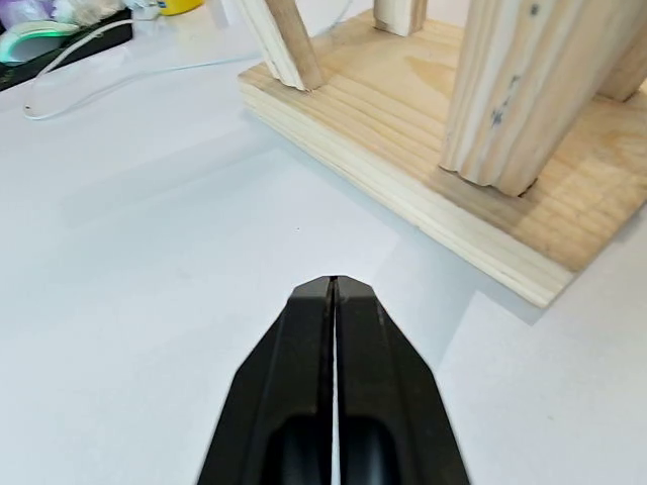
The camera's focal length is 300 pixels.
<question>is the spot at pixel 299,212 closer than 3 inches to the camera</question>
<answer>no</answer>
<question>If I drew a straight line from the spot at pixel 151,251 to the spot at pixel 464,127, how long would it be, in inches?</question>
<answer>6.7 inches</answer>
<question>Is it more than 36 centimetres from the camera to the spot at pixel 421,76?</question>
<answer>no</answer>
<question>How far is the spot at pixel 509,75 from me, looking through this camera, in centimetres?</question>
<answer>9.1 centimetres</answer>
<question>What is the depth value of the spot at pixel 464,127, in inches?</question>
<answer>4.6 inches</answer>
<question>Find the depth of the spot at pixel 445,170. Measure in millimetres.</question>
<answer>139 millimetres</answer>
